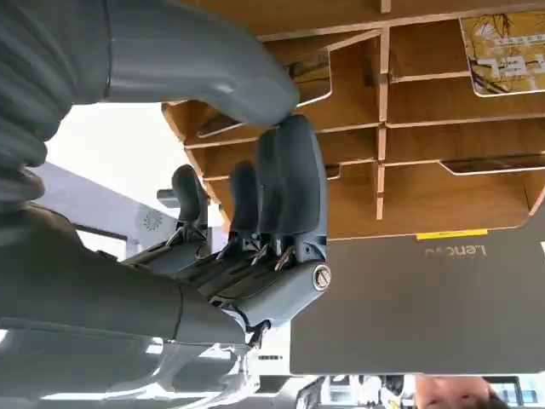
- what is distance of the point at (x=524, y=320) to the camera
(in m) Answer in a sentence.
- The z-distance from the camera to the point at (x=524, y=320) is 0.33 m.
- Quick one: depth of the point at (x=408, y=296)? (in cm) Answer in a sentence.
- Along the camera's viewing axis, the point at (x=408, y=296) is 38 cm out.
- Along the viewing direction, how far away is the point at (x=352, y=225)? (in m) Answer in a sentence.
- The point at (x=352, y=225) appears at a camera distance of 0.24 m.
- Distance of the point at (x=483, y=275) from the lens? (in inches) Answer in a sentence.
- From the lens, the point at (x=483, y=275) is about 14 in away.
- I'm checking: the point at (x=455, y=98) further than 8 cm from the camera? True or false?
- True.
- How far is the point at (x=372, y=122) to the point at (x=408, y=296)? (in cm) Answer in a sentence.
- From the point at (x=372, y=122) to the point at (x=408, y=296) it is 26 cm.
